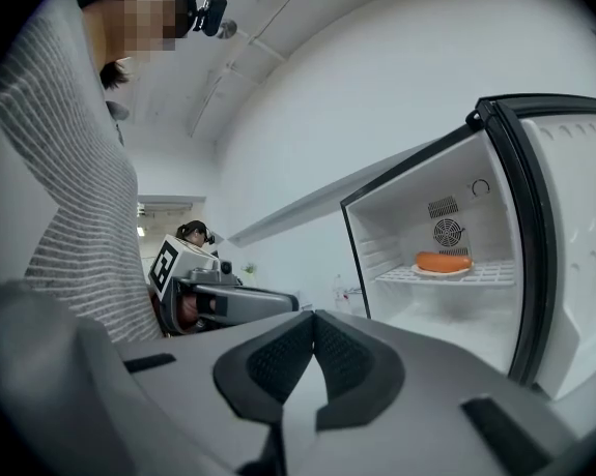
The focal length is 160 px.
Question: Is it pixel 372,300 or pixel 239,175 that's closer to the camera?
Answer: pixel 372,300

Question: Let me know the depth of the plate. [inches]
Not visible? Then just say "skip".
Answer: 13.2

